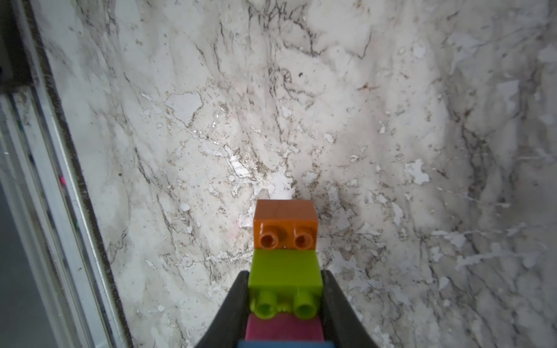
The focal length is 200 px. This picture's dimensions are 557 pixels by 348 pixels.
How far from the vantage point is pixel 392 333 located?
0.142 m

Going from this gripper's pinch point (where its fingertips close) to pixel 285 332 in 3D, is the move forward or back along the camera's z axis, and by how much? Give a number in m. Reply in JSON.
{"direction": "back", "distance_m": 0.019}

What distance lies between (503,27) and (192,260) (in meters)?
0.252

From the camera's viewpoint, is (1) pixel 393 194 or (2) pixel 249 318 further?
(1) pixel 393 194

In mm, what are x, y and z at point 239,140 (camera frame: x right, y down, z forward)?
(-30, -23, 145)

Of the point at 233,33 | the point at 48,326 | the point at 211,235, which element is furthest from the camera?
the point at 48,326

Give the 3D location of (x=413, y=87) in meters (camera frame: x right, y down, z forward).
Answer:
(0.080, -0.048, 0.117)

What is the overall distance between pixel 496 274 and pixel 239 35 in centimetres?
22.1

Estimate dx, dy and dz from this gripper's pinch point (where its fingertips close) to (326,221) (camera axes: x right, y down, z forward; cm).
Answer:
(3.3, -1.9, 4.5)

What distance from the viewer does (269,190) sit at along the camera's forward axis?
0.478 feet

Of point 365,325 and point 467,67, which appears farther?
point 365,325

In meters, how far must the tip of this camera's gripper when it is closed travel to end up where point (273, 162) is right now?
0.074

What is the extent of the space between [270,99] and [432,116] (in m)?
0.102

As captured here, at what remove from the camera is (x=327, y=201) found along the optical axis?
138mm

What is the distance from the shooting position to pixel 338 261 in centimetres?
14.3

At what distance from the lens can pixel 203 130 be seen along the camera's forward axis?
5.89 inches

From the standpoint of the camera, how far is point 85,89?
167mm

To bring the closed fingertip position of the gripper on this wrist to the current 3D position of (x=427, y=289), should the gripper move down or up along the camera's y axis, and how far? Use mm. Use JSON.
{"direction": "down", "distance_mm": 24}

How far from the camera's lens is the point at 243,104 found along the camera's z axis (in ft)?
0.459

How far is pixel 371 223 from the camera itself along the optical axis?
0.439ft

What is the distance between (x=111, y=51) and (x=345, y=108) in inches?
7.36

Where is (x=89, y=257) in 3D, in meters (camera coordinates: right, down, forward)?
(-0.184, 0.077, 0.188)

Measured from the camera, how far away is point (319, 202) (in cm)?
13.9

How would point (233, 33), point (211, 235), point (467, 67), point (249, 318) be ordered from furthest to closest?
point (211, 235), point (233, 33), point (467, 67), point (249, 318)

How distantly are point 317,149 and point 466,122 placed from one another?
87 millimetres

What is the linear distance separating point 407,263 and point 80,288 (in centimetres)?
30.2
